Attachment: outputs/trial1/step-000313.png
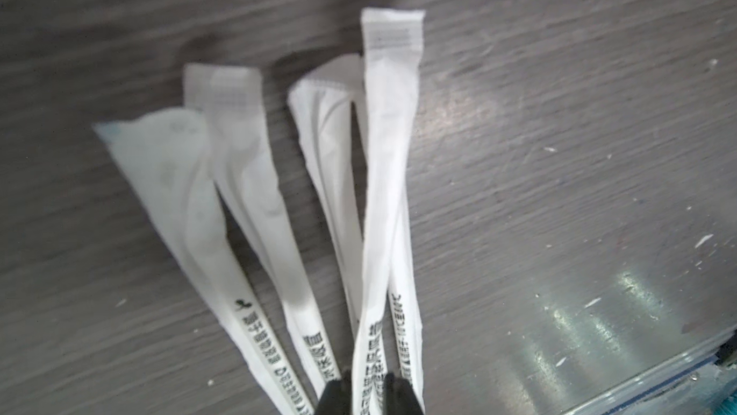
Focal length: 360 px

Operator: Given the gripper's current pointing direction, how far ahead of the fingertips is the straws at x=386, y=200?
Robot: 12 mm
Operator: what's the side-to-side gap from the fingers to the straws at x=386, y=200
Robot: 6 mm right
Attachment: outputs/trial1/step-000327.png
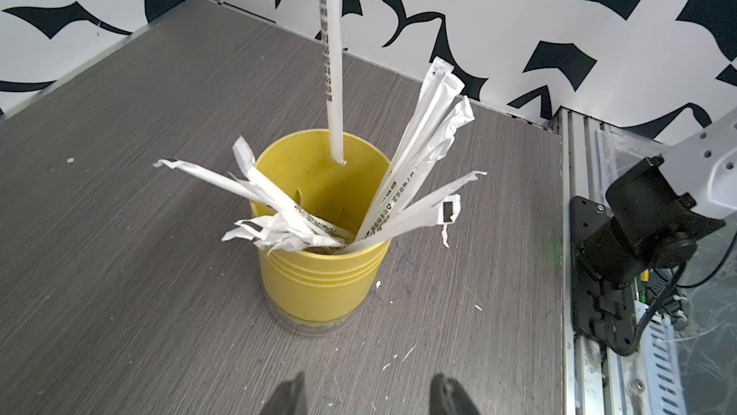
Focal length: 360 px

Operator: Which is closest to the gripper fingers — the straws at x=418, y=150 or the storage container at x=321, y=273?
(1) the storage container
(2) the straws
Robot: 1
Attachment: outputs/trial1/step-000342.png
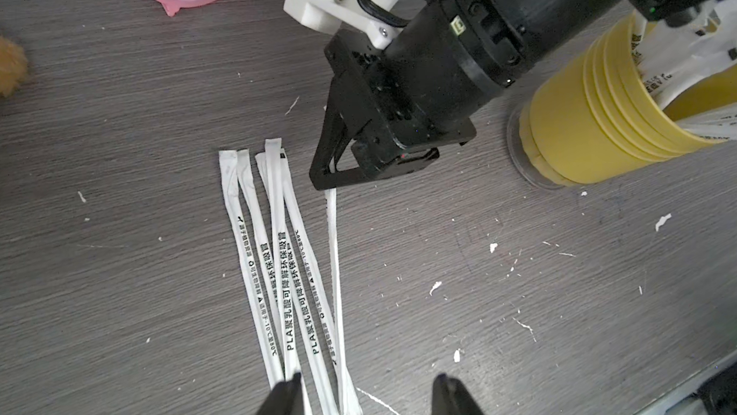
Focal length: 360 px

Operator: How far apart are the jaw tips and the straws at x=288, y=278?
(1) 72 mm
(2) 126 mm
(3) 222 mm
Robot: 3
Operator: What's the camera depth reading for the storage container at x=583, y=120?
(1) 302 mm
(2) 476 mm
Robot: 1
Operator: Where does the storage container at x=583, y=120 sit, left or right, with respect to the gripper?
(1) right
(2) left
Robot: 1
